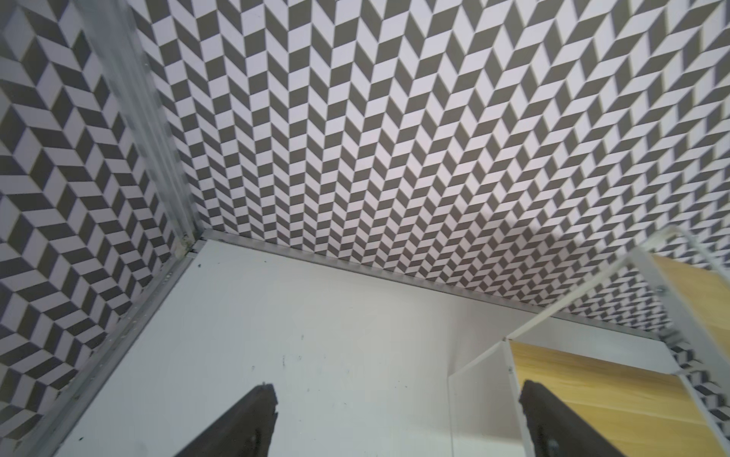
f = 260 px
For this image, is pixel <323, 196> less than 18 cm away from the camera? no
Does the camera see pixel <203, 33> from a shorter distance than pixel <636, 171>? yes
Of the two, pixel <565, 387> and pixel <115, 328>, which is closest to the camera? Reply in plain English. pixel <565, 387>
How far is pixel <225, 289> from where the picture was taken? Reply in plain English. Pixel <225, 289> sits about 44.6 cm away.
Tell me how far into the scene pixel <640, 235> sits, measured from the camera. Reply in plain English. About 46.2 cm from the camera.
